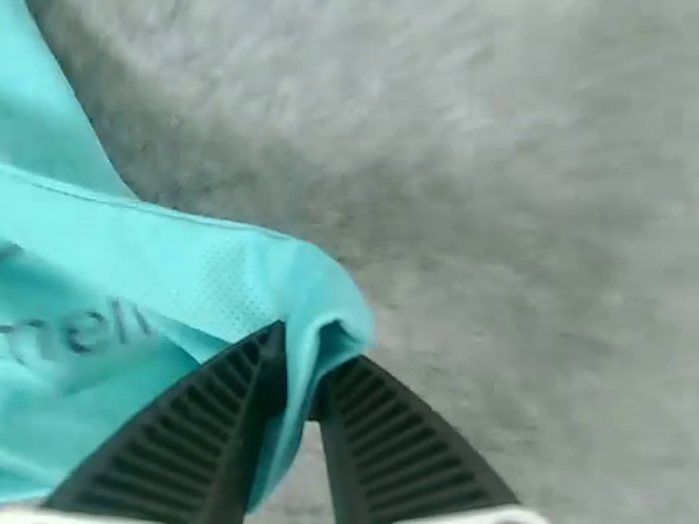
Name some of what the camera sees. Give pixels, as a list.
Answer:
- teal shirt [64, 270]

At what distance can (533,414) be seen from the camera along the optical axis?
254 millimetres

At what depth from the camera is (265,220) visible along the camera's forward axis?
0.713 feet

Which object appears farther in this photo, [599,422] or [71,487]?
[599,422]

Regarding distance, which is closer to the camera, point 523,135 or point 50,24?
point 50,24

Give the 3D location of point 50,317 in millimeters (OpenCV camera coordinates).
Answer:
(-84, 16, 166)

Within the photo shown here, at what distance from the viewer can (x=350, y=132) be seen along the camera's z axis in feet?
0.710

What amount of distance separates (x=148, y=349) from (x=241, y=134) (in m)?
0.083

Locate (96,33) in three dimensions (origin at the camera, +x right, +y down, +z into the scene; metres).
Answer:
(-0.084, -0.076, 0.194)

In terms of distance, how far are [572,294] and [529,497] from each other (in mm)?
91

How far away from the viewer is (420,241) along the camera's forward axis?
23.1 cm

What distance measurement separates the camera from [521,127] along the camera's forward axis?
0.228 m

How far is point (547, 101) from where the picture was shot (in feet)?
0.746

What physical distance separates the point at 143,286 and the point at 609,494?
0.227 metres

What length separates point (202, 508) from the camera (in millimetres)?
83

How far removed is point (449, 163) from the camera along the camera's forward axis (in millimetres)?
226

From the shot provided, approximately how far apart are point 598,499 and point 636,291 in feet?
0.312

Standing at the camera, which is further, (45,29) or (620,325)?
(620,325)
